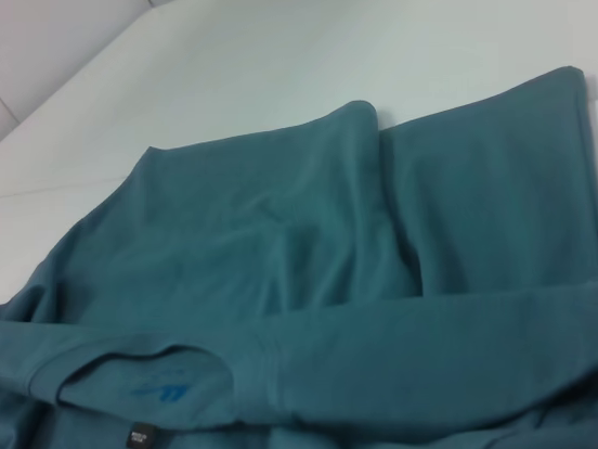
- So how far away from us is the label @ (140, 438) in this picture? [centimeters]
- It's 37.0 centimeters away.
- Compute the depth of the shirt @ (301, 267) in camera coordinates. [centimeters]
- Close to 43.1 centimeters.
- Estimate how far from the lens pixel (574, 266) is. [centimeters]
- Roughly 33.5 centimeters from the viewpoint.
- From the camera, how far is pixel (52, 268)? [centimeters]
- 59.0 centimeters, roughly.
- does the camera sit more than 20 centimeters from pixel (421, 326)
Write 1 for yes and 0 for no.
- 1
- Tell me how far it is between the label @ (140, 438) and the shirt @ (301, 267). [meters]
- Looks like 0.142 meters.
